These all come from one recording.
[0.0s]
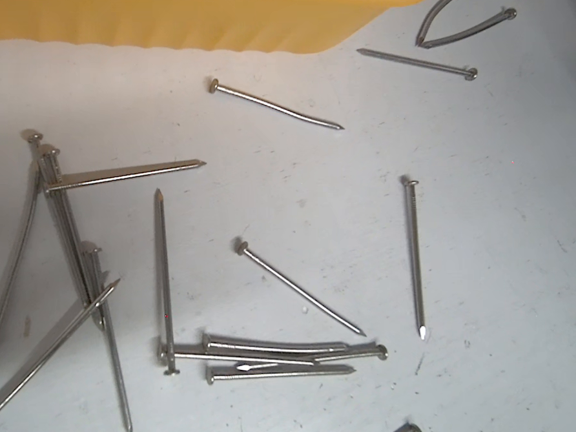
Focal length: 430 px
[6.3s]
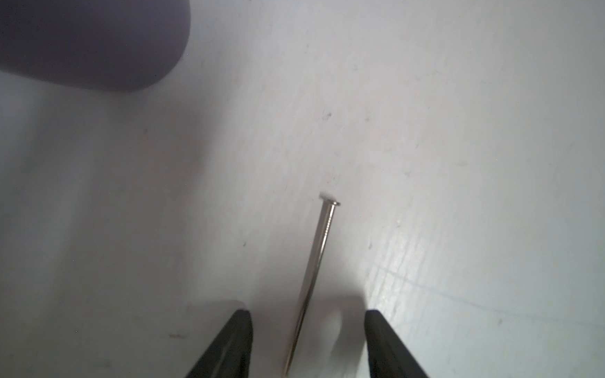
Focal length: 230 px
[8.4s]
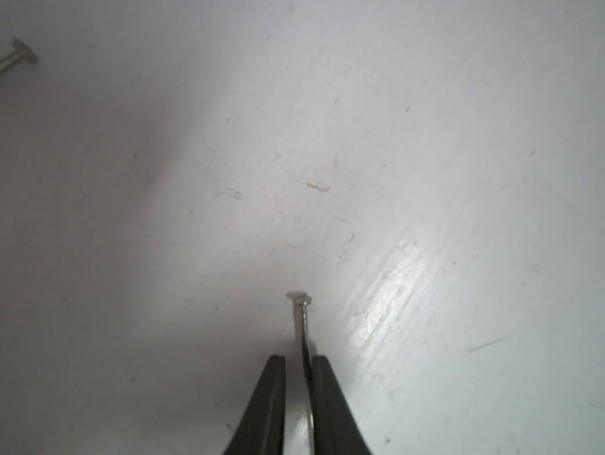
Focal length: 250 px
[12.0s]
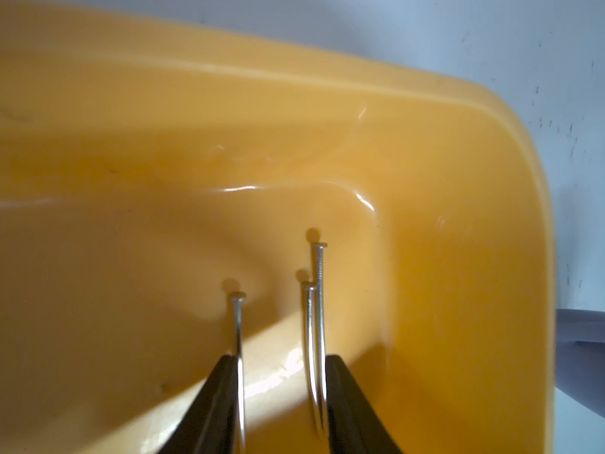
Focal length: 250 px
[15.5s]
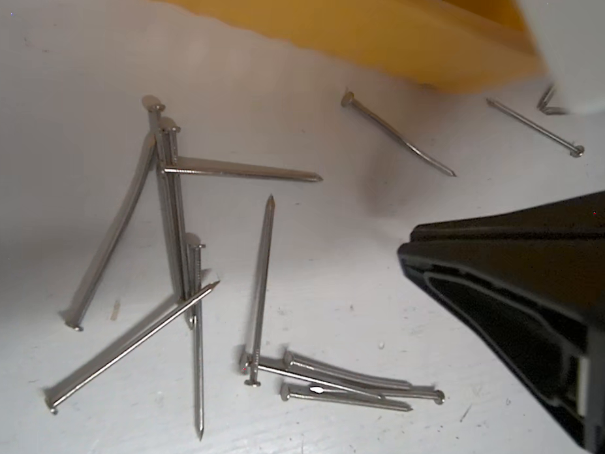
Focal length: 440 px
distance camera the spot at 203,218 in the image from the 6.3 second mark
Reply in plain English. Judging by eye, the spot at 203,218 in the image from the 6.3 second mark is 9.9 centimeters from the camera.
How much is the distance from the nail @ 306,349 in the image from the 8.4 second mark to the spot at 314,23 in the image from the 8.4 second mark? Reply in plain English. From the nail @ 306,349 in the image from the 8.4 second mark to the spot at 314,23 in the image from the 8.4 second mark it is 9.6 centimeters.
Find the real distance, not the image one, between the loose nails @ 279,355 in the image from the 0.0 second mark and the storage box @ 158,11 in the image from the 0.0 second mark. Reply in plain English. Between the loose nails @ 279,355 in the image from the 0.0 second mark and the storage box @ 158,11 in the image from the 0.0 second mark, the distance is 14.5 centimeters.
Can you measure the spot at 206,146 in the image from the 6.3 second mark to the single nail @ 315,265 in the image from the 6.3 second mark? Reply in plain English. The distance separating the spot at 206,146 in the image from the 6.3 second mark and the single nail @ 315,265 in the image from the 6.3 second mark is roughly 6.6 centimeters.
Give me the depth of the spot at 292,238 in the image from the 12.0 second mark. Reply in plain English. In camera coordinates, the spot at 292,238 in the image from the 12.0 second mark has a depth of 11.1 centimeters.
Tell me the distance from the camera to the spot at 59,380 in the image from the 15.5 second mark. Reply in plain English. Judging by eye, the spot at 59,380 in the image from the 15.5 second mark is 14.5 centimeters from the camera.
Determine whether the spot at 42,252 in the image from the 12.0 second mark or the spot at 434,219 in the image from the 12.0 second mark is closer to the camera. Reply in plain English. In the comparison between the spot at 42,252 in the image from the 12.0 second mark and the spot at 434,219 in the image from the 12.0 second mark, the closer to the camera is the spot at 42,252 in the image from the 12.0 second mark.
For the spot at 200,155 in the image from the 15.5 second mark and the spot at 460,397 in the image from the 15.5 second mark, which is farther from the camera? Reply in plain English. Between the spot at 200,155 in the image from the 15.5 second mark and the spot at 460,397 in the image from the 15.5 second mark, the more distant from the lens is the spot at 460,397 in the image from the 15.5 second mark.
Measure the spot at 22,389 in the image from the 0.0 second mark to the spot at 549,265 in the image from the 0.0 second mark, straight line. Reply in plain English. The spot at 22,389 in the image from the 0.0 second mark and the spot at 549,265 in the image from the 0.0 second mark sit about 28.8 centimeters from each other.
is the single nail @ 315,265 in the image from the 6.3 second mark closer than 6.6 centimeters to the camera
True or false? false
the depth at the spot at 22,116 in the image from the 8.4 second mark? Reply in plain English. In camera coordinates, the spot at 22,116 in the image from the 8.4 second mark has a depth of 7.4 centimeters.
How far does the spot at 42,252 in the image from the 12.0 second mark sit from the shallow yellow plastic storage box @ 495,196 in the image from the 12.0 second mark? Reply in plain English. The distance of the shallow yellow plastic storage box @ 495,196 in the image from the 12.0 second mark from the spot at 42,252 in the image from the 12.0 second mark is about 14.4 centimeters.
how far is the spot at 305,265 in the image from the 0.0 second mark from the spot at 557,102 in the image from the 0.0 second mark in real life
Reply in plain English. From the spot at 557,102 in the image from the 0.0 second mark to the spot at 305,265 in the image from the 0.0 second mark it is 20.6 centimeters.
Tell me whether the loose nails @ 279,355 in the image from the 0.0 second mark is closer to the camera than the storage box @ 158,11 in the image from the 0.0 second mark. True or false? false
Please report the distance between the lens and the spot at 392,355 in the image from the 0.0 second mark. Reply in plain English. In camera coordinates, the spot at 392,355 in the image from the 0.0 second mark has a depth of 23.6 centimeters.
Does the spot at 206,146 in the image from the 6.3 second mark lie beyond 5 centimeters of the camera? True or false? true
